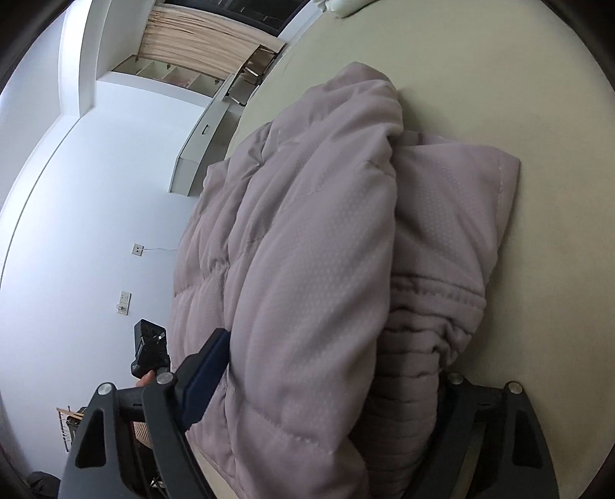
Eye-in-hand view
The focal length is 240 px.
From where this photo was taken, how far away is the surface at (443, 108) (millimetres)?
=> 112 mm
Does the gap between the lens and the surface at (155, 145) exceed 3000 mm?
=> no
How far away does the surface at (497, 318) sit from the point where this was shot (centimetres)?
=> 7.1 cm
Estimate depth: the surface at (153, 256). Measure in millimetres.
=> 1535 mm
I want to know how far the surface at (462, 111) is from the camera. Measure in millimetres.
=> 99 mm
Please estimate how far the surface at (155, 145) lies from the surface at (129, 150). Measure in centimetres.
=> 26.9 cm
